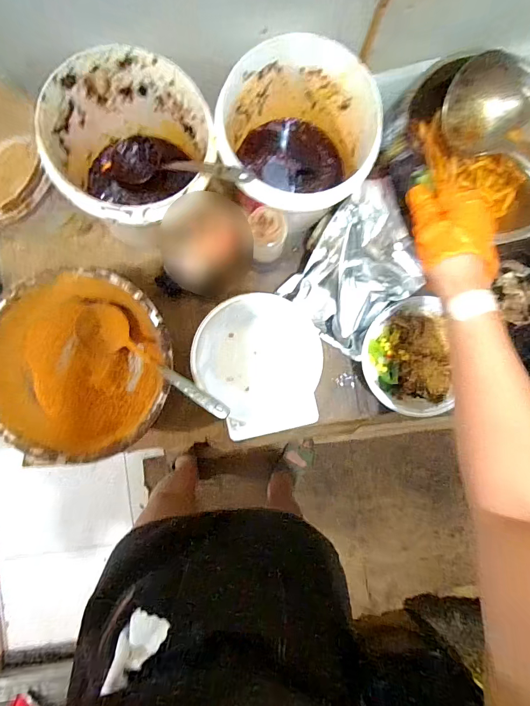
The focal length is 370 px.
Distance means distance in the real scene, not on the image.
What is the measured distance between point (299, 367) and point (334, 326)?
0.258 ft

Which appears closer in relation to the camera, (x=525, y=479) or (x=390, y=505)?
(x=525, y=479)

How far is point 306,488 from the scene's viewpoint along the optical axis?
4.888ft

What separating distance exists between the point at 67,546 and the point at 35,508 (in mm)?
205

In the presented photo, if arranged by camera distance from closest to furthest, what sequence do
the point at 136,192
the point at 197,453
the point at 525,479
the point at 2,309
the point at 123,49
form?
the point at 525,479 < the point at 123,49 < the point at 2,309 < the point at 136,192 < the point at 197,453

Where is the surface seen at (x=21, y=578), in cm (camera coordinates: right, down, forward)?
(-98.6, 91.4, 149.0)

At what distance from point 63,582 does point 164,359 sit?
1640 mm

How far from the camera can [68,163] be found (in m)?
0.475

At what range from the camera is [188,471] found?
1.381 metres

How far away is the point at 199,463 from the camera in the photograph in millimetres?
1422

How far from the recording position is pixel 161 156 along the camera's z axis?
554 mm

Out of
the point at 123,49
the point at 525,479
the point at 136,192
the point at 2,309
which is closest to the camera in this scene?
the point at 525,479

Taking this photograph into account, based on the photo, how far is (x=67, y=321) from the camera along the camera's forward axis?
558 millimetres

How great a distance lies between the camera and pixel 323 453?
1464 millimetres

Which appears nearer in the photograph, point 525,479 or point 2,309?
point 525,479

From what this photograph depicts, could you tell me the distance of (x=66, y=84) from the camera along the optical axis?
0.419 m

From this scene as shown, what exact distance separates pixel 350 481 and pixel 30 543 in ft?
4.379

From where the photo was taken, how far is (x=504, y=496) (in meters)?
0.305

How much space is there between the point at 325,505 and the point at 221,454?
1.567 ft

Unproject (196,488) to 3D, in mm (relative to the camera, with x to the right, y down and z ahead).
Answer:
(-260, 517, 1403)

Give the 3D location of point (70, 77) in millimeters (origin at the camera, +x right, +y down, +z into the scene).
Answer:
(-221, -313, 418)

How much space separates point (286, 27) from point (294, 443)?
1.217 m

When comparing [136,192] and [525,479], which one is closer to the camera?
[525,479]
